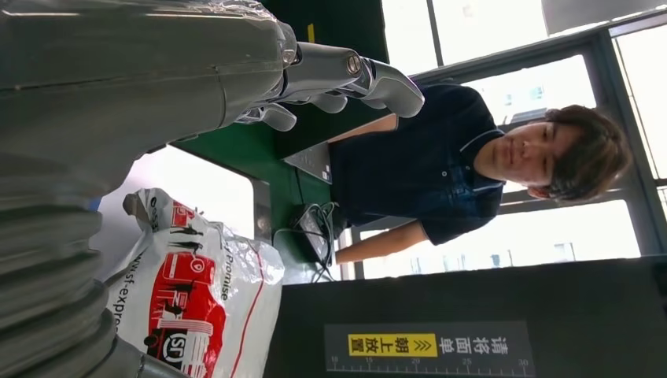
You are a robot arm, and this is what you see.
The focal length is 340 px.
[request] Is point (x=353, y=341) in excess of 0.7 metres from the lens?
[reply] nope
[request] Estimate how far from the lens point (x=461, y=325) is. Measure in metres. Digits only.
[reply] 0.340
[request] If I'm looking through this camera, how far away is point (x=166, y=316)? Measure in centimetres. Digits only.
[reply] 21.4
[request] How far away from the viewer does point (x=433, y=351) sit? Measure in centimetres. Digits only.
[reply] 34.4
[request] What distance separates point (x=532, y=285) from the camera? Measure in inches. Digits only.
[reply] 12.8
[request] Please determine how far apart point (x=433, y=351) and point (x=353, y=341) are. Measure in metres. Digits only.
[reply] 0.087
